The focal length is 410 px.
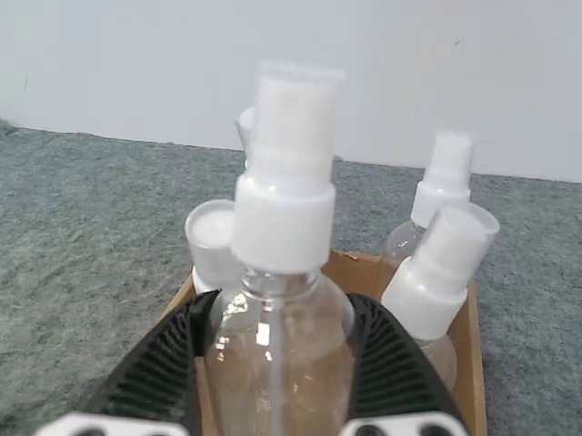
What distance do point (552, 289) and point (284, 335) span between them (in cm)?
30.2

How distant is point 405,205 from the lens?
16.44 inches

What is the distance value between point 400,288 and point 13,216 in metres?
0.374

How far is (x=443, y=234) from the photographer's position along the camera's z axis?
12.0 centimetres

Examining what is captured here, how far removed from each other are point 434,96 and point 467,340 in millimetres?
300

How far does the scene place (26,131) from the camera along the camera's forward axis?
521 millimetres

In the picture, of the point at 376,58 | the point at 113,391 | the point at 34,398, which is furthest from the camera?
the point at 376,58

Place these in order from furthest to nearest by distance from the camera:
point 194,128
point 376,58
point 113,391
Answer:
point 194,128, point 376,58, point 113,391

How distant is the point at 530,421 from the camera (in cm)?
22.7

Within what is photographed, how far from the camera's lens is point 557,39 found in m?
0.388

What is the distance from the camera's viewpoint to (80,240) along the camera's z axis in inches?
13.54

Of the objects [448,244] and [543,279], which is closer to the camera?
[448,244]

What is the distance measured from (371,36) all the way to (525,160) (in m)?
0.224

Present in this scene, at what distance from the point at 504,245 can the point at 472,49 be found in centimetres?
19.4

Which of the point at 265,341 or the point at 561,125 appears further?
the point at 561,125

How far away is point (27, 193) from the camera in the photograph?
0.402 meters

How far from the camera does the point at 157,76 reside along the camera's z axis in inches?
18.26

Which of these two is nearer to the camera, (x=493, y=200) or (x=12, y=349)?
(x=12, y=349)

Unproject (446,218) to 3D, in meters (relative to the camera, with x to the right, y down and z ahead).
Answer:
(0.043, 0.000, 0.121)

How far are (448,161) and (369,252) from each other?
7.23 inches

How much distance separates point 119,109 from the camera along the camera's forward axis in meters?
0.495

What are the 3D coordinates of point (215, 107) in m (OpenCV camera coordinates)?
(-0.098, -0.129, 0.476)

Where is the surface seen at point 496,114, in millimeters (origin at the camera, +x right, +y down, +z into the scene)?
(209, -111, 438)
